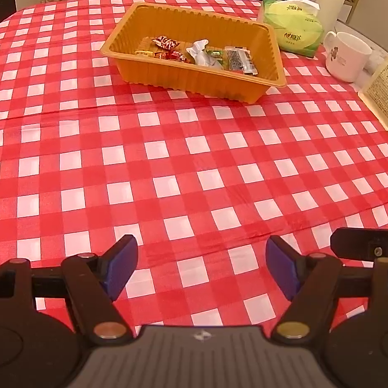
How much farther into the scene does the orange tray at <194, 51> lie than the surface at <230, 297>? about 20.9 cm
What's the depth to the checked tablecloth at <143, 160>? about 38.1 cm
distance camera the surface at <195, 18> about 51.7 cm
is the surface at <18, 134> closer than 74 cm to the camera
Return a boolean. true
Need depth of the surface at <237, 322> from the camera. about 28.8 cm
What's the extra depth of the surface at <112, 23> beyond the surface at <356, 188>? about 16.0 cm
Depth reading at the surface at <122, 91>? about 44.7 cm
